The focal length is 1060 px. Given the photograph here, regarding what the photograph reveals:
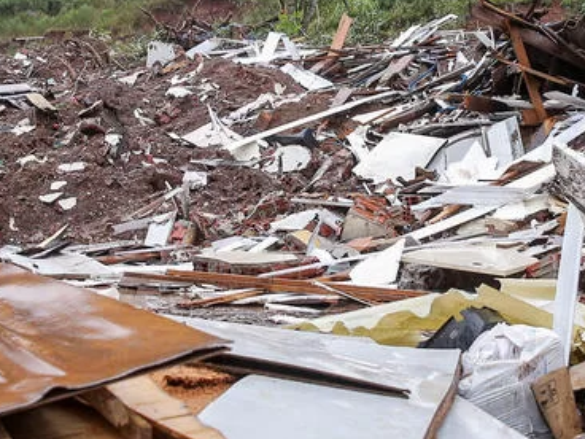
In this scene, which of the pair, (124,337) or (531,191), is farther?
(531,191)

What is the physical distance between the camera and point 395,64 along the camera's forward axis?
12.9 meters

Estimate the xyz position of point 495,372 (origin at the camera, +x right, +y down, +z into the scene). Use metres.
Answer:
(0.68, 0.51, 3.56)

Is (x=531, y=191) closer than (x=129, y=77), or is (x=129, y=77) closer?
(x=531, y=191)

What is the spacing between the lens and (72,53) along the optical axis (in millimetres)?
17800

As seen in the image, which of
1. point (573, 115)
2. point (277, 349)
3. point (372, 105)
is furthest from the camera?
point (372, 105)

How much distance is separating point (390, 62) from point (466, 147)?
4072 millimetres

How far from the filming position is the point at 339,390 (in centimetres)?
307

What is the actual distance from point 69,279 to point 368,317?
3179 millimetres

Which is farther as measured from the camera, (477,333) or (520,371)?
(477,333)

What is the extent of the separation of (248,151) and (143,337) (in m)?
8.93

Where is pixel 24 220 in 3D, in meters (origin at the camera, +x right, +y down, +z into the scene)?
(-2.66, 0.00, 10.72)

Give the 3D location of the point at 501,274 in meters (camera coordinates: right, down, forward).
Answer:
(1.21, 0.31, 6.12)

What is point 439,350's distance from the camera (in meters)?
3.61

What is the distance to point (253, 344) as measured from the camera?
351 centimetres

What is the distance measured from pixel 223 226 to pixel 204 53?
8.16 metres

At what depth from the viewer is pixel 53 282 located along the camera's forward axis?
3134mm

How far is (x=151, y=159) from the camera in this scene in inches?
466

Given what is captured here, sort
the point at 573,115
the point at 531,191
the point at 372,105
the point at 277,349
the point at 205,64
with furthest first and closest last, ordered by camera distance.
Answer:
the point at 205,64, the point at 372,105, the point at 573,115, the point at 531,191, the point at 277,349

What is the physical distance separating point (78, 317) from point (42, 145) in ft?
33.5

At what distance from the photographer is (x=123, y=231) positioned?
9849 mm

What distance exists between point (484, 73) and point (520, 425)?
24.6 feet

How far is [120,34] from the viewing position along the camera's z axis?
3288 centimetres
